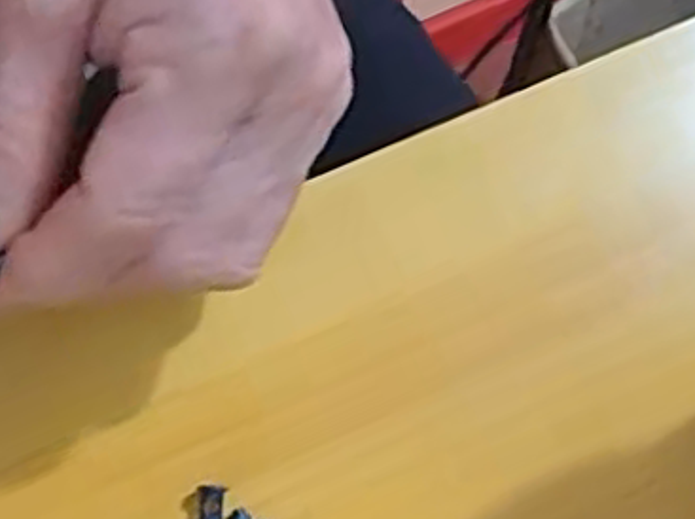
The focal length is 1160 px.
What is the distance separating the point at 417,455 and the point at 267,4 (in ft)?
0.556

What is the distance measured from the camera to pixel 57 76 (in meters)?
0.218

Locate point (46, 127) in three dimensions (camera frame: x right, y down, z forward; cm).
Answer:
(-5.8, -2.5, 22.1)

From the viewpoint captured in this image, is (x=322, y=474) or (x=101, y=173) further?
(x=322, y=474)

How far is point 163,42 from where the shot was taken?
20.0cm

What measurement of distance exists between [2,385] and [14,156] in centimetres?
7.8

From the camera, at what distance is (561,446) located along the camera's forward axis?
0.321 m

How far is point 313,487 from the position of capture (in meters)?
0.333

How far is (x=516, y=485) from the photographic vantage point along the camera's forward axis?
0.321 metres

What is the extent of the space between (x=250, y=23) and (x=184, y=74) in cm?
1.5

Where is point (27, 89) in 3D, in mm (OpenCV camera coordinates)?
(-61, -32, 218)

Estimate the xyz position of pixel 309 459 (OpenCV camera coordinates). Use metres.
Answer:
(-0.011, 0.059, 0.339)

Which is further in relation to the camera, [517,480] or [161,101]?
[517,480]

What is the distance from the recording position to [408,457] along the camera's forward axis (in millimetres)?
334

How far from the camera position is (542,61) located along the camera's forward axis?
61.9cm

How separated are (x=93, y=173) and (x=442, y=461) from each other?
16.2 centimetres

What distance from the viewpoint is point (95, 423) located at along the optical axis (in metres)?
0.279

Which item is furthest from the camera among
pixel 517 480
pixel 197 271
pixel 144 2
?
pixel 517 480

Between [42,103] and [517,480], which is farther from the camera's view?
[517,480]

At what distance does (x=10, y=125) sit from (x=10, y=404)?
0.280 feet

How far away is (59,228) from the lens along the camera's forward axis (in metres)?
0.213

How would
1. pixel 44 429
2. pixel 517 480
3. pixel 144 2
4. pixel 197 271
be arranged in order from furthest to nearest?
pixel 517 480
pixel 44 429
pixel 197 271
pixel 144 2

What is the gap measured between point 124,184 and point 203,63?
27mm
